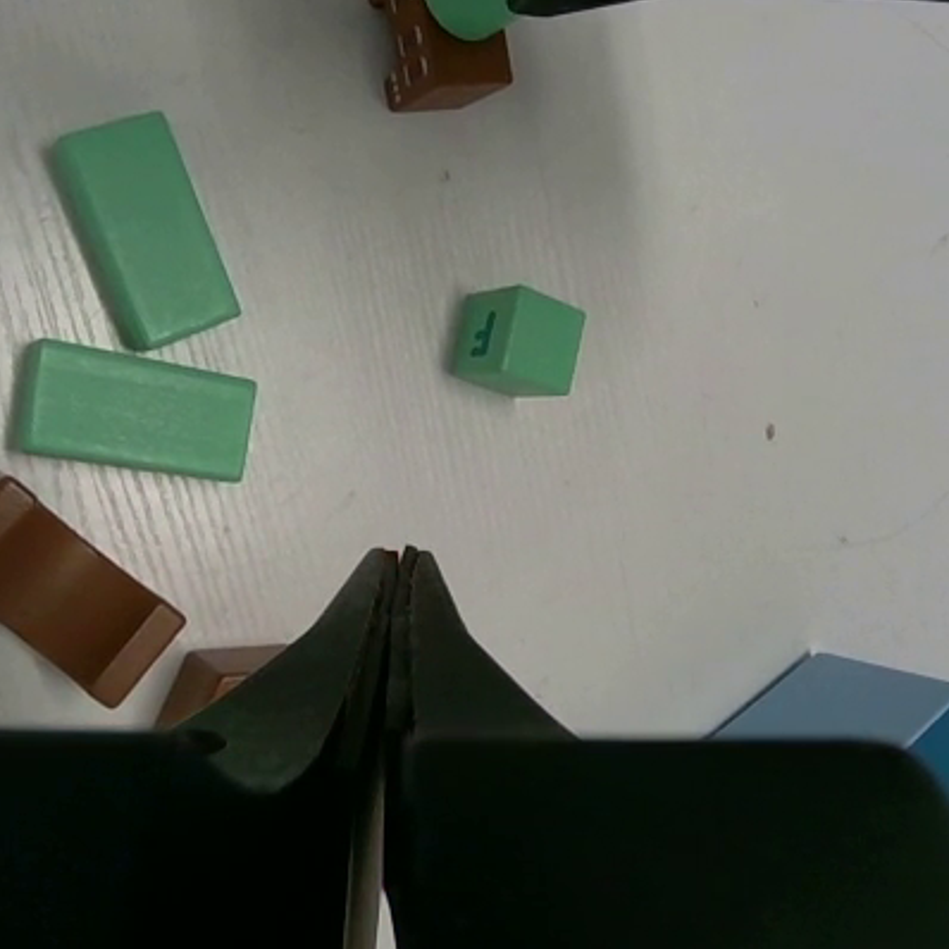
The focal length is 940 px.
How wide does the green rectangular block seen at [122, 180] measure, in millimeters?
~33 mm.
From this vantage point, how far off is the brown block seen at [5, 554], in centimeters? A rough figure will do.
~23 cm.
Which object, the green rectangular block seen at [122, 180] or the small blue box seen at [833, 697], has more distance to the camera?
The small blue box.
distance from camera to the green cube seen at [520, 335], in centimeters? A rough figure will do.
~30 cm.
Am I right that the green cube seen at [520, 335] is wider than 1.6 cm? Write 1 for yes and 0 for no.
1
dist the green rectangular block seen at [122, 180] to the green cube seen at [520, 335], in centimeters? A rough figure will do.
~13 cm.
